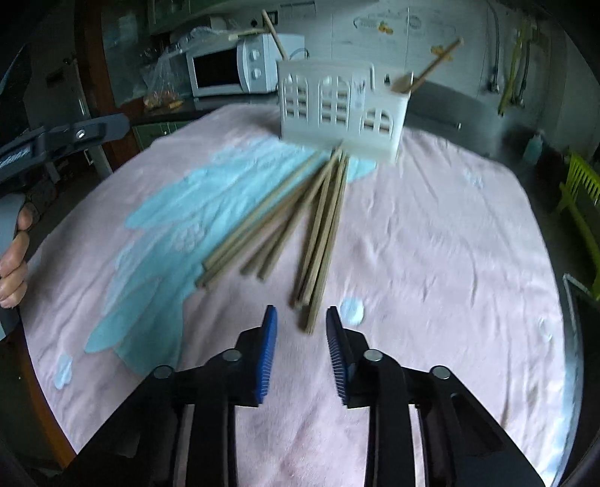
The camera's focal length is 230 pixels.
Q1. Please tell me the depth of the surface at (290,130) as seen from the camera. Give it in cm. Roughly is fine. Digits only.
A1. 33

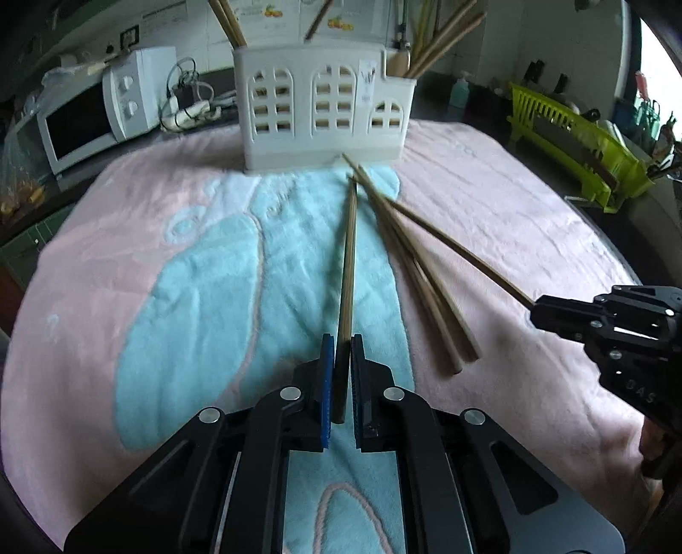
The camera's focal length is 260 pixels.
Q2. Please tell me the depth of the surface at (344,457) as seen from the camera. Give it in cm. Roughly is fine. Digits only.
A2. 10

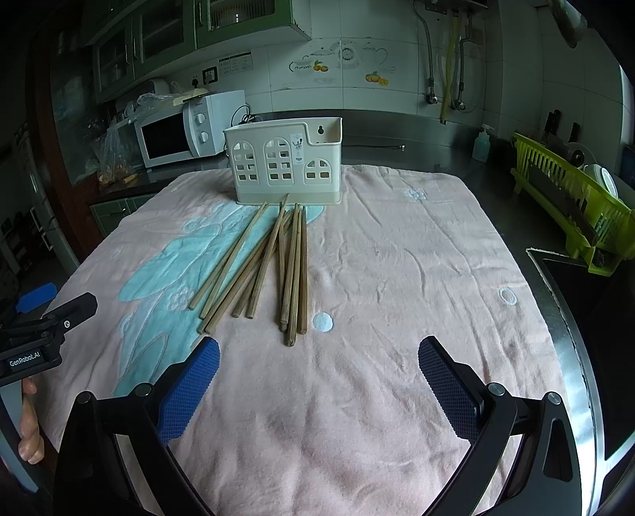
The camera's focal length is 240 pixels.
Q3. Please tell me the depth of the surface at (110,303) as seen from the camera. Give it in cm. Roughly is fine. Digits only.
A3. 25

